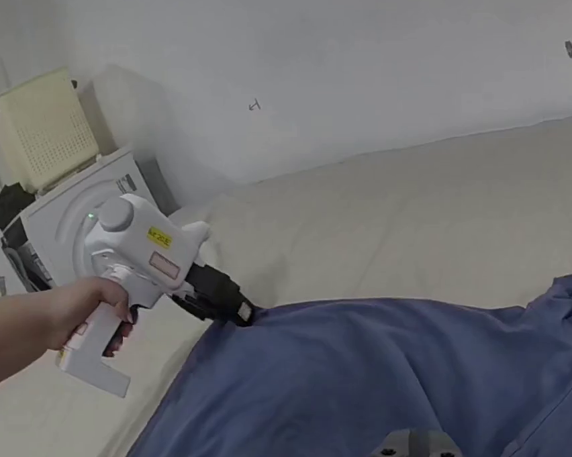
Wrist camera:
Pixel 350,347 is less than 20 cm from camera, true?
A. Yes
B. No
B

Pixel 169,25 is less than 70 cm from camera, true?
A. No
B. Yes
A

Pixel 472,196 is less than 30 cm from camera, true?
A. No
B. Yes
A

Pixel 335,329 is less than 96 cm from camera, true?
A. No
B. Yes
B

Pixel 425,36 is less than 70 cm from camera, true?
A. Yes
B. No
B

